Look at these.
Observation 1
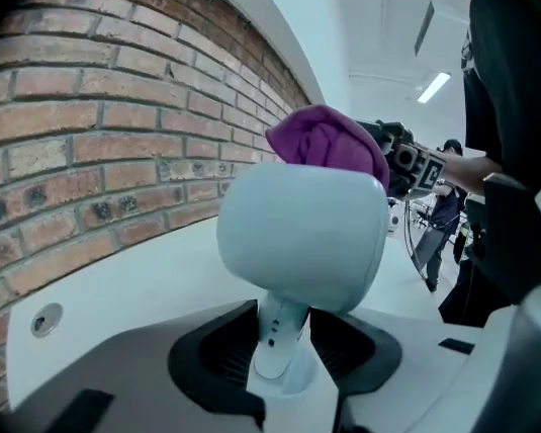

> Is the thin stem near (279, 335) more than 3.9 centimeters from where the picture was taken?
yes
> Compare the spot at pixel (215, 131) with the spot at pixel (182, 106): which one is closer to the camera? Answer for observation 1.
spot at pixel (182, 106)
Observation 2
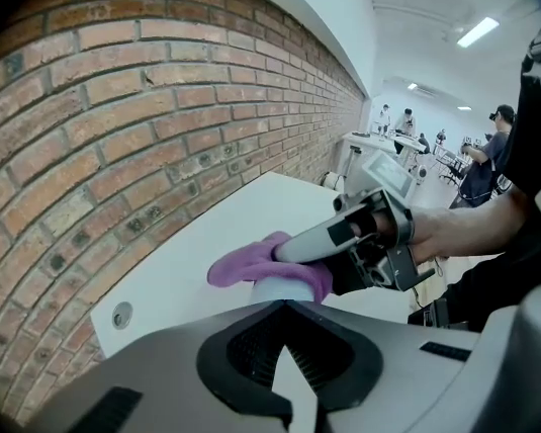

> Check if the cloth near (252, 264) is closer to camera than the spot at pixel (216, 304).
yes
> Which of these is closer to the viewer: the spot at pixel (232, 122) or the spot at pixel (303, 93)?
spot at pixel (232, 122)
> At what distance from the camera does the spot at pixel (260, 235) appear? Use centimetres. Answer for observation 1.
6.4
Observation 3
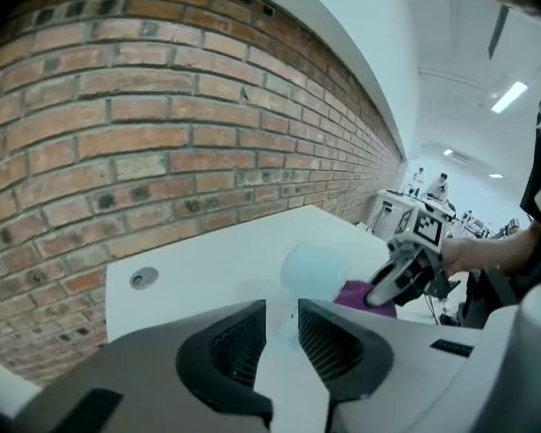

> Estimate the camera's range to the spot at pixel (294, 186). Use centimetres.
63.7
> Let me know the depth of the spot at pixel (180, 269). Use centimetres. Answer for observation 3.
31.0
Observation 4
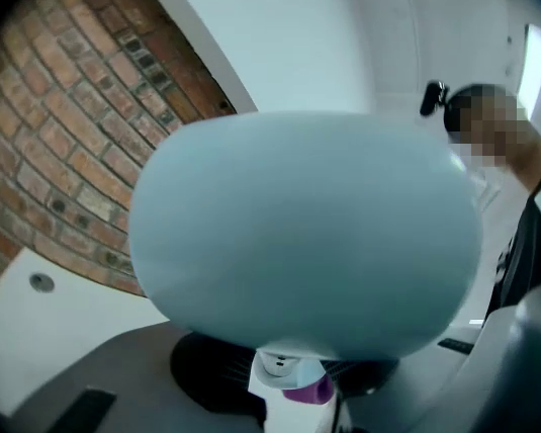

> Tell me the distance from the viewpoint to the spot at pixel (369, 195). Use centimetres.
3.5
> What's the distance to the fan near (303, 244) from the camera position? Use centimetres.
3.8
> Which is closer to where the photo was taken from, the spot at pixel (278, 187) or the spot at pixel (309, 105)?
spot at pixel (278, 187)
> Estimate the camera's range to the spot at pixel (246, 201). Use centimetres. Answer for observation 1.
6.9
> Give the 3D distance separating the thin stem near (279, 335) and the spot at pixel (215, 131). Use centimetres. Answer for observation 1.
50.0
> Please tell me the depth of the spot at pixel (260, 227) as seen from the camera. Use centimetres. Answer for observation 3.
51.4
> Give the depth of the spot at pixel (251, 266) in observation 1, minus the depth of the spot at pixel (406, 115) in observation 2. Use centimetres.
-271.1
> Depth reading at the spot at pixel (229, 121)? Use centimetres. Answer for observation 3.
36.0
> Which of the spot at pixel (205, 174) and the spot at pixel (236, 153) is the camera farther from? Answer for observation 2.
spot at pixel (236, 153)
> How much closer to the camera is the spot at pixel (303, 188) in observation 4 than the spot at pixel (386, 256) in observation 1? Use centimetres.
30.4
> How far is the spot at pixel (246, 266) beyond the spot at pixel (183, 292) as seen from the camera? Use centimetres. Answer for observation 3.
8.9
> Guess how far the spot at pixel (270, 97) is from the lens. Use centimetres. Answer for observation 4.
41.6
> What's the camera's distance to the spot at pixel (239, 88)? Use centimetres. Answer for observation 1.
43.8
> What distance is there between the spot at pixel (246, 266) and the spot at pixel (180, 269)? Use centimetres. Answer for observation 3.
15.2
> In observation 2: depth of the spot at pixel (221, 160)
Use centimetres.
47.6
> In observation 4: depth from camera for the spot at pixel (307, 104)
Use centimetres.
54.3
